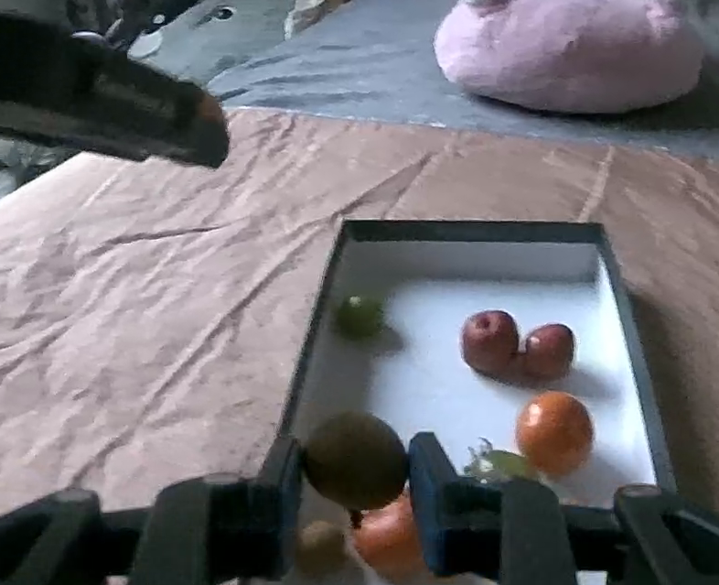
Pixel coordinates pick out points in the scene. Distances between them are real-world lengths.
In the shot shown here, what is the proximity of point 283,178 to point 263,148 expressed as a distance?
6.8 cm

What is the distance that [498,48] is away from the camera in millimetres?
675

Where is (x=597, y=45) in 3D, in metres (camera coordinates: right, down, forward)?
(0.244, -0.251, 0.632)

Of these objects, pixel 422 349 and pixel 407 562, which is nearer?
pixel 407 562

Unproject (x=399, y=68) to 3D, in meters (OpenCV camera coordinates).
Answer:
(0.053, -0.295, 0.861)

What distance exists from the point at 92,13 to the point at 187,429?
1.499 m

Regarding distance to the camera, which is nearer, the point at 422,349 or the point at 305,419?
the point at 305,419

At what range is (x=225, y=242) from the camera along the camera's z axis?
524 mm

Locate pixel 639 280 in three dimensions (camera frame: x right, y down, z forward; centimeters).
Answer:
(19.6, -0.8, 44.8)

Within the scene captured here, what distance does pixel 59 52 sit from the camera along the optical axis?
5.42 inches

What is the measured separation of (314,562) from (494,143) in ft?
1.490

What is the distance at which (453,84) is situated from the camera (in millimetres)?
793

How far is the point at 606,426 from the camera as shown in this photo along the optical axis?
13.65 inches

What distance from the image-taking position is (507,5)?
68.0 cm

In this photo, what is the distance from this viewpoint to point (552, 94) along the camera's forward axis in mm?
669

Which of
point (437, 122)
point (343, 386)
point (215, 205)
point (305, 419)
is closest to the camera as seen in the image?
point (305, 419)

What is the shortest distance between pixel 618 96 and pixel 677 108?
11.1 centimetres

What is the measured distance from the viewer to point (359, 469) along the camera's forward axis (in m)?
0.129

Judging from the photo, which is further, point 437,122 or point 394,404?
point 437,122

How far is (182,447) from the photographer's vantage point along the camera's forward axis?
1.178 feet

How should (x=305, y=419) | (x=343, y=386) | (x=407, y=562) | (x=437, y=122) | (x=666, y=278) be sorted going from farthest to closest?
(x=437, y=122), (x=666, y=278), (x=343, y=386), (x=305, y=419), (x=407, y=562)

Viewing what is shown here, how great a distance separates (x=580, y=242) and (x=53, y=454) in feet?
1.180

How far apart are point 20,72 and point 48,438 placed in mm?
290
